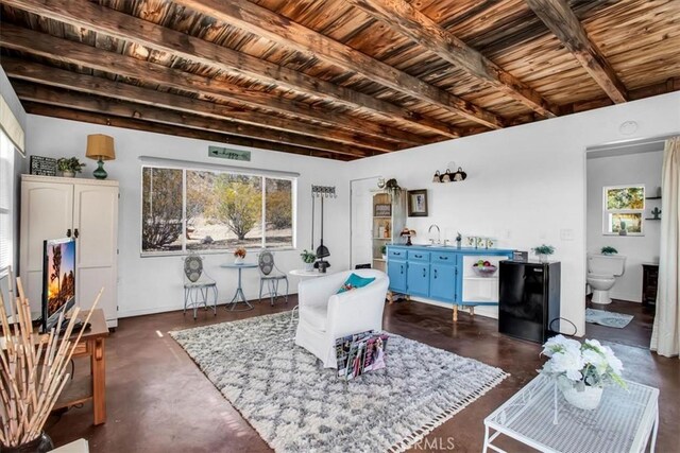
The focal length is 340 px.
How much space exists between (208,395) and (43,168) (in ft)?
10.9

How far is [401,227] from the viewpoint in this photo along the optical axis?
580 centimetres

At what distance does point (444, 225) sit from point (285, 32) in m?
3.91

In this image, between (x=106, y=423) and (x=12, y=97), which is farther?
(x=12, y=97)

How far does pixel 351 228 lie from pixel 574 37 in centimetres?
506

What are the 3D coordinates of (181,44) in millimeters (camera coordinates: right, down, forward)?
(-1170, -1347, 2471)

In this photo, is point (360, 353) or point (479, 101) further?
point (479, 101)

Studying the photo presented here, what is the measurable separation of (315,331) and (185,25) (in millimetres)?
2744

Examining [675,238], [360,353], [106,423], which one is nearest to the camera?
[106,423]

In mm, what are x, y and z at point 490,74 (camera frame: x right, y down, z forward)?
(1299, -1312, 2896)

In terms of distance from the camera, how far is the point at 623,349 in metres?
3.55

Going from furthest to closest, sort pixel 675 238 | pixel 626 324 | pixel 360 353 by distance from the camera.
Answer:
1. pixel 626 324
2. pixel 675 238
3. pixel 360 353

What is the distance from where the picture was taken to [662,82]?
3.35 meters

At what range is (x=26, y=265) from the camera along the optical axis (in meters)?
3.54

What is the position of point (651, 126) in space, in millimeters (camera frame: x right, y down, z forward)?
(3224, -1033, 3467)

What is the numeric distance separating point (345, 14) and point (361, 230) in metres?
4.68

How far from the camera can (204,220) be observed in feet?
17.5

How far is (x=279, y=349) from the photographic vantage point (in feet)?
11.3

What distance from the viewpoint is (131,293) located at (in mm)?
4672

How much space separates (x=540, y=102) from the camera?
12.1 ft

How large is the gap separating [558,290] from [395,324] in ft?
6.52

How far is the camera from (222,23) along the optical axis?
239 cm

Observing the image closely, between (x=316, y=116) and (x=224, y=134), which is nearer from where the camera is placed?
(x=316, y=116)
